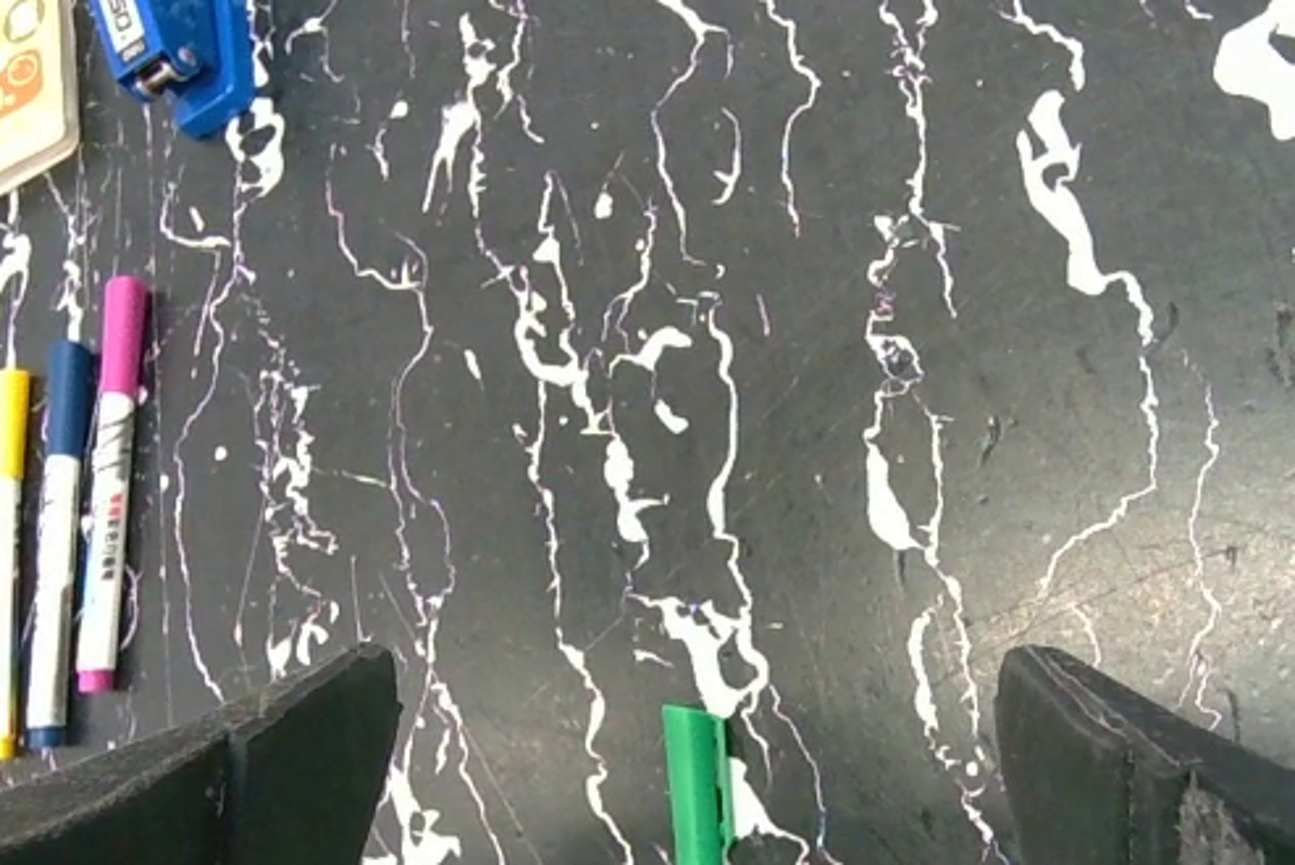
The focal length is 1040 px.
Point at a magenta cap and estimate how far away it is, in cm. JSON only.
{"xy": [127, 295], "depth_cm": 35.2}
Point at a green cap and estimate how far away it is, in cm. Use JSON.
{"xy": [700, 774], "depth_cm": 24.7}
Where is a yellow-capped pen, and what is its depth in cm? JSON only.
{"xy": [3, 393], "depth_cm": 37.3}
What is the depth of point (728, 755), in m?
0.254
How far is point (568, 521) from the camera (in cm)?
28.2
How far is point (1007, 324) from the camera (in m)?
0.242
